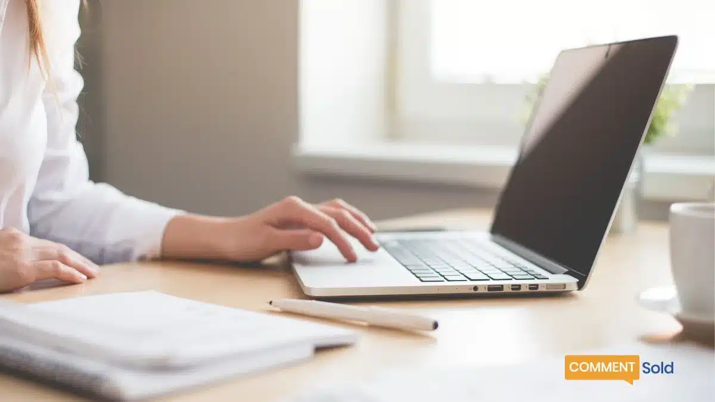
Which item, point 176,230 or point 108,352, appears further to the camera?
point 176,230

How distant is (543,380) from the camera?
514mm

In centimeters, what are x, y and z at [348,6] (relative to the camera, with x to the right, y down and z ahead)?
(-2, -41, 177)

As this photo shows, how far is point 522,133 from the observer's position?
5.63 feet

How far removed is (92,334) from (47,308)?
104mm

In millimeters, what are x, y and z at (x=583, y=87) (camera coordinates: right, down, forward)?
(272, -136, 1001)

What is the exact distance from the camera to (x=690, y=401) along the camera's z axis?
0.49 m

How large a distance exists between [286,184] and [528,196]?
0.77 metres

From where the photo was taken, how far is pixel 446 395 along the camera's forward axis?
48cm

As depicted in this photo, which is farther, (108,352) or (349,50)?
(349,50)

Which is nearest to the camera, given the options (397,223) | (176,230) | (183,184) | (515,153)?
(176,230)

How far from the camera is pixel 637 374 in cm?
53

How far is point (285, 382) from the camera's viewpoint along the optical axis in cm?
51

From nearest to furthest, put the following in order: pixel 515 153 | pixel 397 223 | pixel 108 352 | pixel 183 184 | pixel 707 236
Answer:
1. pixel 108 352
2. pixel 707 236
3. pixel 397 223
4. pixel 515 153
5. pixel 183 184

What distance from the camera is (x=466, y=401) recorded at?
47 cm

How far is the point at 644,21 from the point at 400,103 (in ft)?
1.80

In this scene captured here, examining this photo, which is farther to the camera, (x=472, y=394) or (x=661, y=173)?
(x=661, y=173)

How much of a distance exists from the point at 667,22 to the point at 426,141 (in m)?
0.55

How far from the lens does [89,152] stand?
197cm

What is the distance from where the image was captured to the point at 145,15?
1886 millimetres

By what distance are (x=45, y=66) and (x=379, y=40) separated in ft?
3.37

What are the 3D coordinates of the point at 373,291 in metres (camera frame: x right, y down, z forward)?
(0.01, 0.08, 0.75)

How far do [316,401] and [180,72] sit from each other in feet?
4.90
